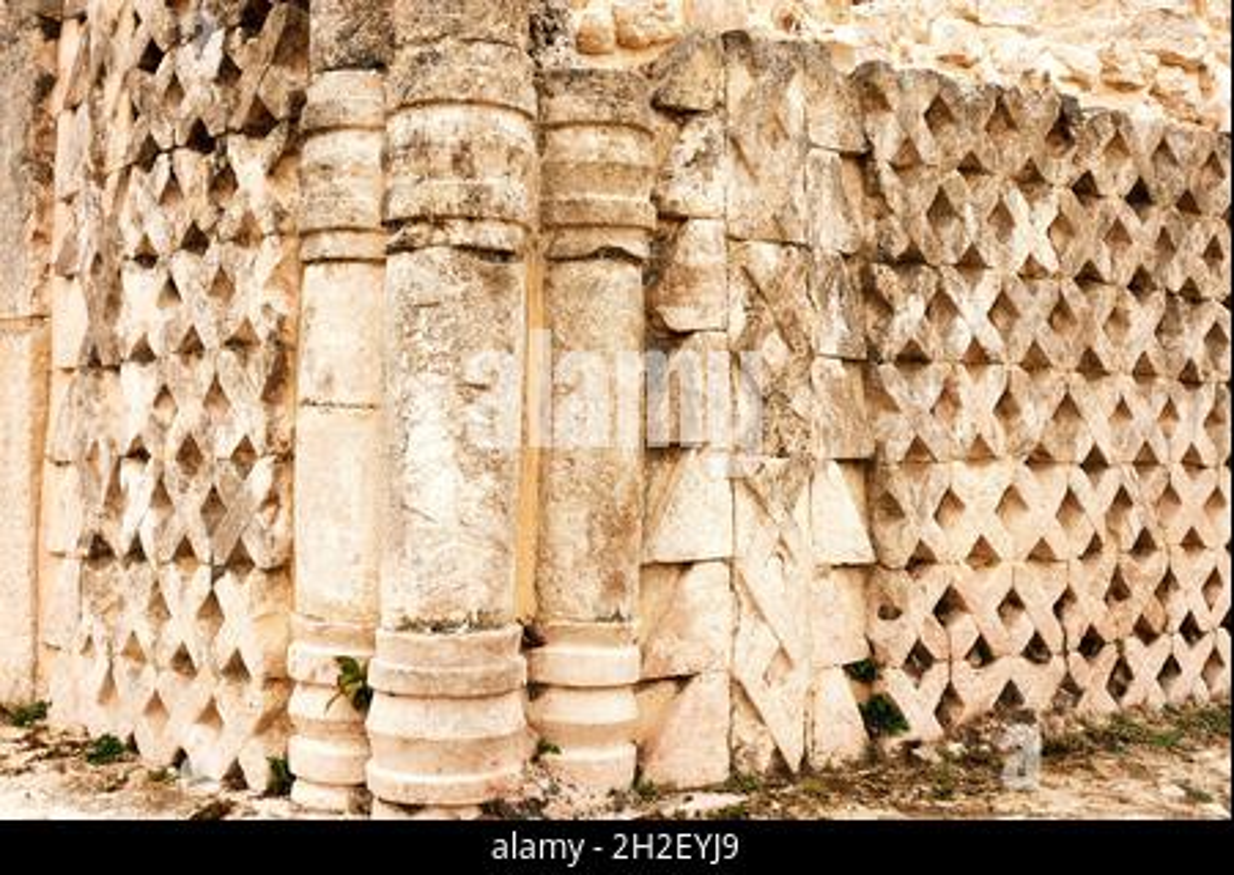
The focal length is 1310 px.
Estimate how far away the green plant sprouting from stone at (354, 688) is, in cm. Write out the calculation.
Edges: (357, 657), (357, 712)
Real size ~ 17.3 cm
Size in the image = 712 - 657 = 55 px
Distance = focal length * real size / size in the image = 1310 * 17.3 / 55 = 412.1 cm
